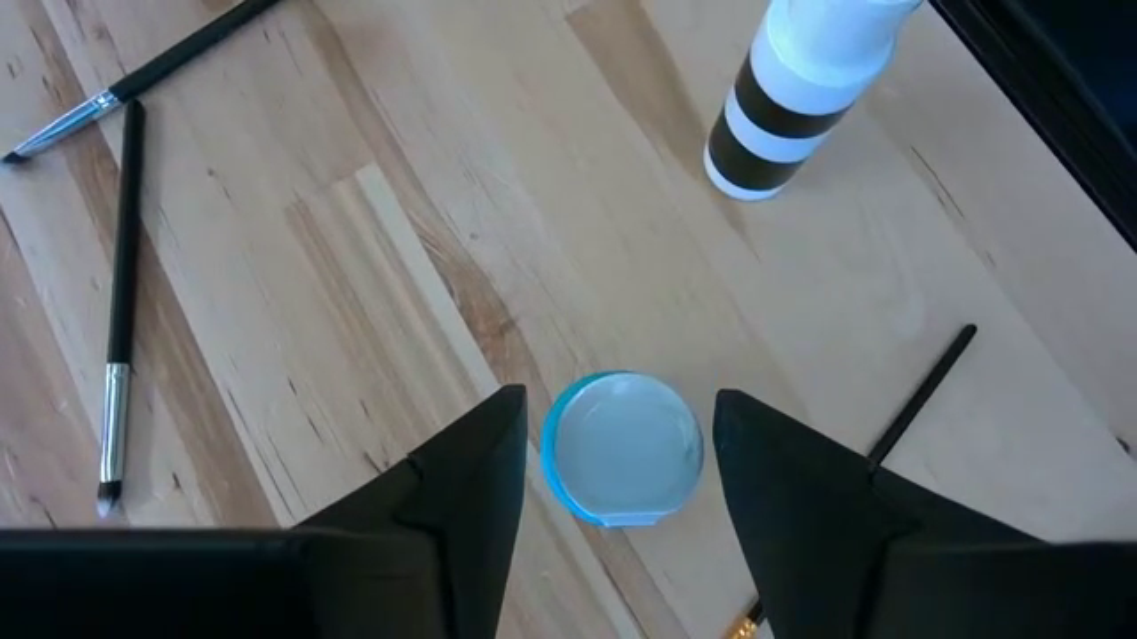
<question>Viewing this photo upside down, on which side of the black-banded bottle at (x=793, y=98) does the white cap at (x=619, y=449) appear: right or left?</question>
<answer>right</answer>
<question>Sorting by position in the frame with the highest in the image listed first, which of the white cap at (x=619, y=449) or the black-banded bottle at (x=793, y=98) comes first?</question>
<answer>the black-banded bottle</answer>
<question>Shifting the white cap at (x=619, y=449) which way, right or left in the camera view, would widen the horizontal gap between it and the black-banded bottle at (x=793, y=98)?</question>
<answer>left</answer>
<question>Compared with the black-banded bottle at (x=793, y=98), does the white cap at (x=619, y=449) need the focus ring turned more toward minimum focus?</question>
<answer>yes</answer>
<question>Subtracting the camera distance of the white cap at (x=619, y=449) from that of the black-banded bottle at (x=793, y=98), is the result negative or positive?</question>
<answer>positive</answer>
